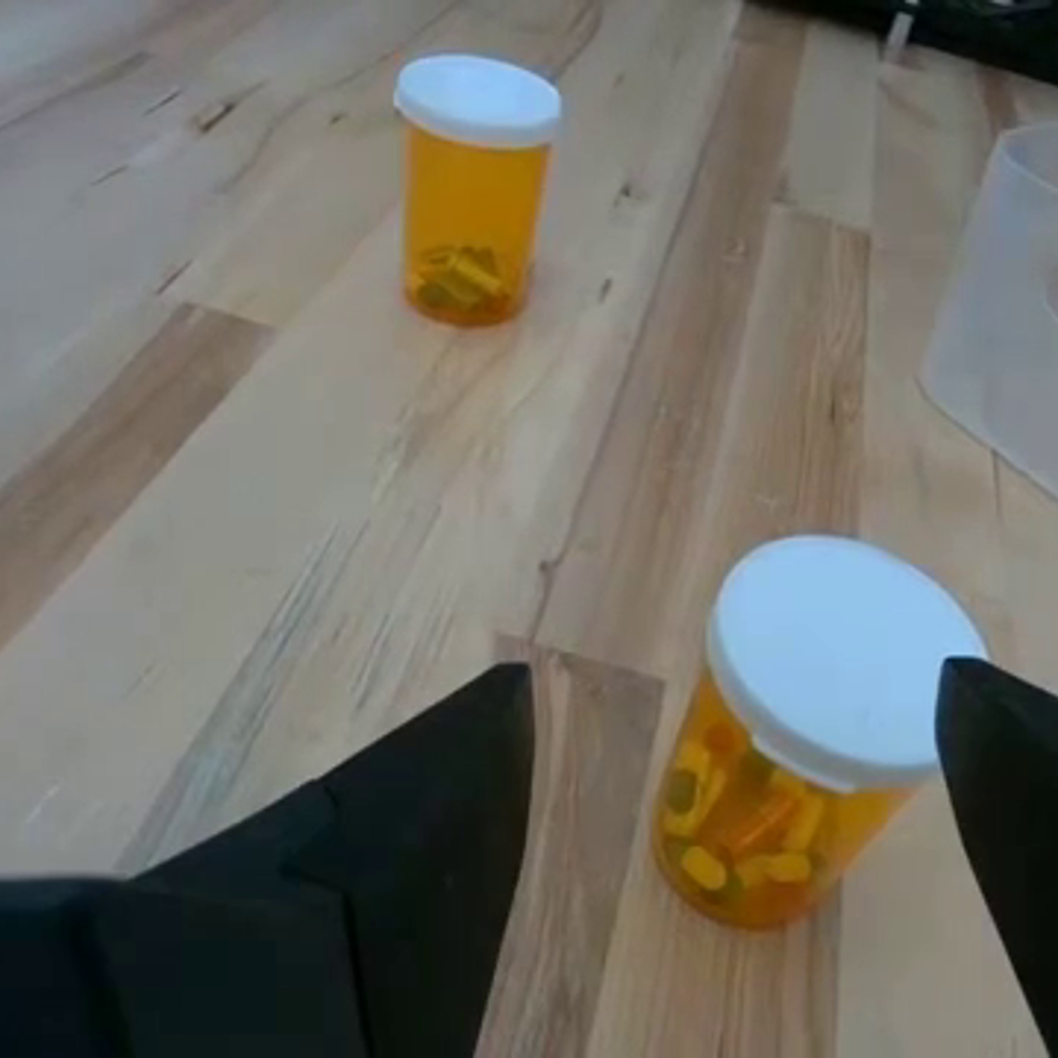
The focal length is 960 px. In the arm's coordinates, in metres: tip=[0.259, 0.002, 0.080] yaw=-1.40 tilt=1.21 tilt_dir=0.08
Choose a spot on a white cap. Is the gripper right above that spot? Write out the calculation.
White cap: pixel (839, 627)
Where the gripper would land: (596, 1025)
Offset right in the image ~ 0.025 m
Offset up in the image ~ 0.037 m
Image right, in the arm's axes = (cos(yaw), sin(yaw)) = (cos(-1.40), sin(-1.40)) = (0.170, -0.985)
Image up, in the arm's axes = (-sin(yaw), cos(yaw)) = (0.985, 0.170)
Move = offset right * image right + offset up * image up = 0.025 * (0.170, -0.985) + 0.037 * (0.985, 0.170) = (0.041, -0.018) m
Target = tip + move = (0.259, 0.002) + (0.041, -0.018) = (0.300, -0.016) m
Distance to move = sqrt(0.041**2 + (-0.018)**2) = 0.045 m
Lined up (within 0.02 m)? 0.045 >= 0.02, so no
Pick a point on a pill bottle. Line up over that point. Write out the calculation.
Pill bottle: pixel (806, 753)
Where the gripper would land: (596, 1025)
Offset right in the image ~ 0.019 m
Offset up in the image ~ 0.015 m
Image right, in the arm's axes = (cos(yaw), sin(yaw)) = (cos(-1.40), sin(-1.40)) = (0.170, -0.985)
Image up, in the arm's axes = (-sin(yaw), cos(yaw)) = (0.985, 0.170)
Move = offset right * image right + offset up * image up = 0.019 * (0.170, -0.985) + 0.015 * (0.985, 0.170) = (0.018, -0.016) m
Target = tip + move = (0.259, 0.002) + (0.018, -0.016) = (0.277, -0.014) m
Distance to move = sqrt(0.018**2 + (-0.016)**2) = 0.024 m
Already lined up (within 0.02 m)? 0.024 >= 0.02, so no
